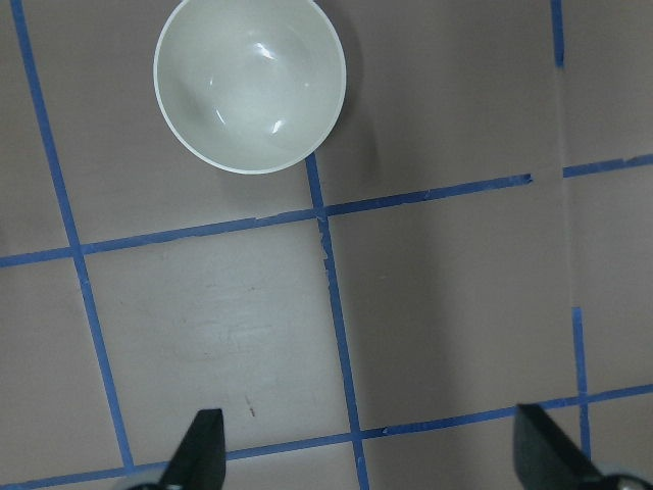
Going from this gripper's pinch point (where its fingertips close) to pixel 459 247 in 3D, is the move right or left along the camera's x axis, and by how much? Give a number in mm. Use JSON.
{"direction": "right", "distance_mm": 116}

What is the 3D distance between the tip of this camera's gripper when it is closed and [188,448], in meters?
0.063

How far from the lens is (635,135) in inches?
17.70

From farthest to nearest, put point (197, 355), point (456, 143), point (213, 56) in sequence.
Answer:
point (197, 355) > point (456, 143) > point (213, 56)

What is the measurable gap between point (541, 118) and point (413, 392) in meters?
0.297

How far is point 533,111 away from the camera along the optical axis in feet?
1.457

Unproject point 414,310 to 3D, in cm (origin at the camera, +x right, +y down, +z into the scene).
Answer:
(8.6, 6.4, 47.5)

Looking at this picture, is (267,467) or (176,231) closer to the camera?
(176,231)

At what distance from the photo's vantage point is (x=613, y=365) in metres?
0.490

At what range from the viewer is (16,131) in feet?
1.436

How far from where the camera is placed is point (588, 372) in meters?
0.491

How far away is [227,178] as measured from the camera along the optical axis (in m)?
0.452

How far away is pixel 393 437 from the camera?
1.634 ft

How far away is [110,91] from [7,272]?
8.00 inches

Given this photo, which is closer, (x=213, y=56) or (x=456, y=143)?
(x=213, y=56)

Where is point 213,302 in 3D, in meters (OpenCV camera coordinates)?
(-0.115, 0.055, 0.470)

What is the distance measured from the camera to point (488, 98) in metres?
0.441

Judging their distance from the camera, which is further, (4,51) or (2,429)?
(2,429)

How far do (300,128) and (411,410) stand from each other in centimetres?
30.7

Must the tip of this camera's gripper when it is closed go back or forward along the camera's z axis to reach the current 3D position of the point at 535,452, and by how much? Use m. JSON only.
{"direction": "back", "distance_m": 0.031}

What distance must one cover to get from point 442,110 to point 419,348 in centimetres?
23.5

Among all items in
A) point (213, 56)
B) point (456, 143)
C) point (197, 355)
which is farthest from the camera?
point (197, 355)

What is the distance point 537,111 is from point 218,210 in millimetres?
316

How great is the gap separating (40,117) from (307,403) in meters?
0.377

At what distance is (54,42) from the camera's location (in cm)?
42.6

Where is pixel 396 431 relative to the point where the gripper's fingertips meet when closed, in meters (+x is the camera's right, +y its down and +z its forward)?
(0.058, 0.136, 0.336)

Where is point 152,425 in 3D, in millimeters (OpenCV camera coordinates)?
(-183, 185, 490)
